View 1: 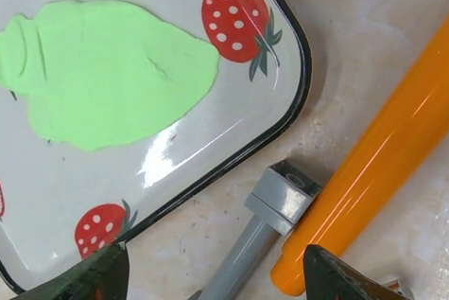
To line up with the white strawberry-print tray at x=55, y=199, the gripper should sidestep left.
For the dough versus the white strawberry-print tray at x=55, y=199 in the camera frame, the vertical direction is up.
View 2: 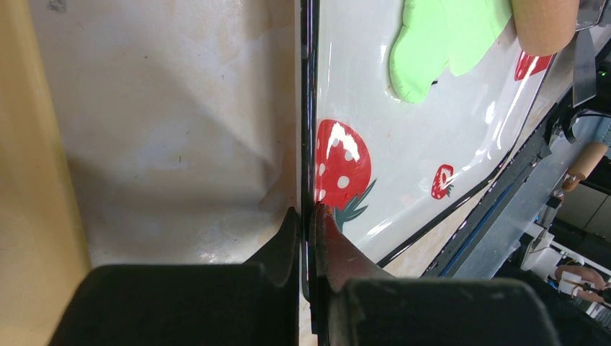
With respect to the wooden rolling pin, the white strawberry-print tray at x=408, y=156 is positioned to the left in the frame.
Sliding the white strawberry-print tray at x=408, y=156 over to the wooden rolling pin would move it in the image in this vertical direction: up.
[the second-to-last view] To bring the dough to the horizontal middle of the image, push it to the right.
